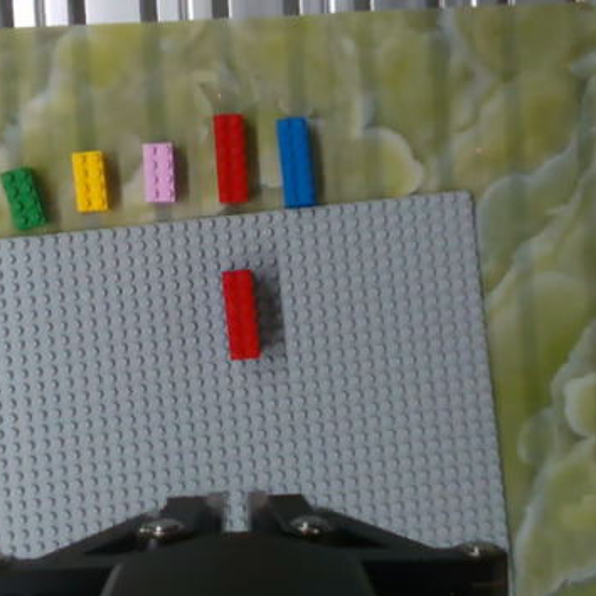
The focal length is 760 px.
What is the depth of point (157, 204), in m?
0.425
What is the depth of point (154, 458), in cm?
42.1
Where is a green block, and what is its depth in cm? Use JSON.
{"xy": [17, 179], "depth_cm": 41.3}
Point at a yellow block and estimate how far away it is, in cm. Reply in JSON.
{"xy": [88, 162], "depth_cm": 41.4}
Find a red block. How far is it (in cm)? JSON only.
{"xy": [238, 280], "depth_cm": 40.8}
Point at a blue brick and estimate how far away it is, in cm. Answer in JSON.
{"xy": [298, 177], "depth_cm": 42.0}
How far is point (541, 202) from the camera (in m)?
0.431
